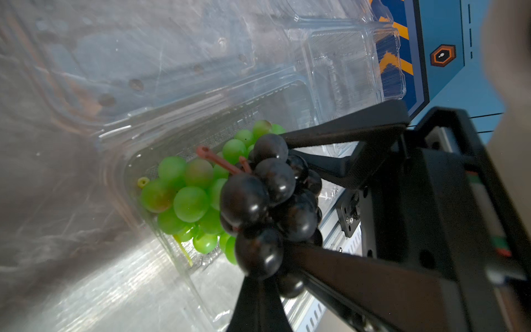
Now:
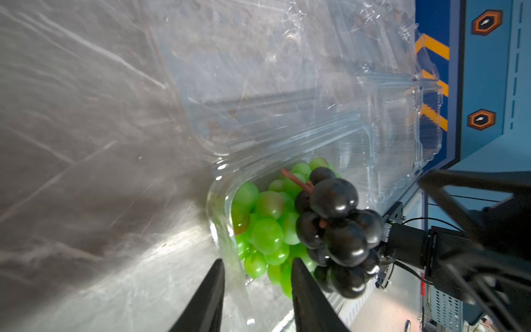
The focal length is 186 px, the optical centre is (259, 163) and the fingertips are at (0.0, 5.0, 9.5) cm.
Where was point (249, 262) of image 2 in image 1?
[196, 240]
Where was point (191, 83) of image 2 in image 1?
[88, 63]
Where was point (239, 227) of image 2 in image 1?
[159, 203]
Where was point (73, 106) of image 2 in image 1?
out of view
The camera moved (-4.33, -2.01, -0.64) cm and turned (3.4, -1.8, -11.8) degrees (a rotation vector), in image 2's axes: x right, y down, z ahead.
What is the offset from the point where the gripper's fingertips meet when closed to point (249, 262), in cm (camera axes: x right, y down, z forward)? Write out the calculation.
In image 1: (196, 240)
Lens distortion: small
Corrected for the turn = (196, 240) rotated by (-3.4, 1.8, 11.8) degrees = (185, 238)
Parallax in x = 185 - 249 = -64 px
Pixels from centre = 185 - 259 = -74 px
Depth = (focal length * move right - pixels from centre * move ahead) / parallax = (186 * (-4.33) - (-74) * (-0.64)) / (-64) = (-805.38 - 47.36) / (-64) = -852.74 / (-64) = 13.3 cm
Right of the camera ~ -0.7 cm
Down from the camera ~ 6.7 cm
From the fingertips = (right, down, depth) - fingertips = (-0.7, 6.7, 13.3) - (0.0, 5.0, 9.5) = (-0.7, 1.7, 3.8) cm
Between the fingers? no
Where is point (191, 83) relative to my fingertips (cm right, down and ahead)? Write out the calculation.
In image 1: (88, 63)
Lens distortion: small
Corrected for the turn = (88, 63) rotated by (-3.4, 1.8, 11.8) degrees = (125, 49)
Parallax in x = 125 - 191 = -66 px
Pixels from centre = 125 - 259 = -134 px
Depth = (focal length * move right - pixels from centre * move ahead) / parallax = (186 * (-4.33) - (-134) * (-0.64)) / (-66) = (-805.38 - 85.76) / (-66) = -891.14 / (-66) = 13.5 cm
Right of the camera ~ -4.9 cm
Down from the camera ~ -5.4 cm
From the fingertips = (right, down, depth) - fingertips = (-4.9, -5.4, 13.5) - (0.0, 5.0, 9.5) = (-4.9, -10.4, 4.0) cm
Between the fingers? no
